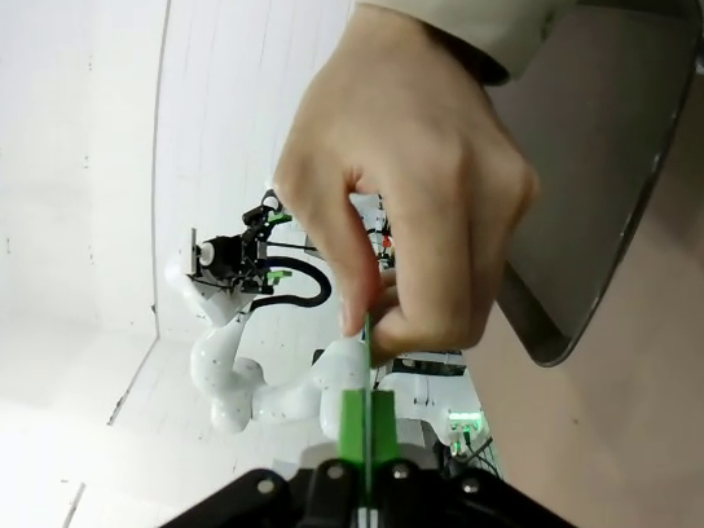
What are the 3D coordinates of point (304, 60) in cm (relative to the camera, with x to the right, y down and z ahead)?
(-32.8, -141.1, 298.4)

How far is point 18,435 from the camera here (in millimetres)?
2560

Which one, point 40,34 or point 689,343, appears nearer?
point 689,343

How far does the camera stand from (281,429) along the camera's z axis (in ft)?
10.980

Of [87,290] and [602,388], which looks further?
[87,290]

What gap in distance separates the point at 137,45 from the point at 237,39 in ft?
2.391

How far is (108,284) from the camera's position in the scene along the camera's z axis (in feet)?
11.963

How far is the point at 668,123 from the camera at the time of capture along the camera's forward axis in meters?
0.210

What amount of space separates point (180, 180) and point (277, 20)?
1.372 metres

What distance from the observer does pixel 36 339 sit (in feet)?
11.251

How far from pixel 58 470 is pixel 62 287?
69.59 inches

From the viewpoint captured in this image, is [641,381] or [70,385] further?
[70,385]

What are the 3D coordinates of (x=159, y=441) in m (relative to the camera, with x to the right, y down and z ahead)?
(-1.383, 1.252, 2.944)

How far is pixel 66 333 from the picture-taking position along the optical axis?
362.0 centimetres

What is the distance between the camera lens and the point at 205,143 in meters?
3.181

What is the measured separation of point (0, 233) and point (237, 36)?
2.729 meters

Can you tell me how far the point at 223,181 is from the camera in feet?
10.949

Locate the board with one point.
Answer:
[366,353]
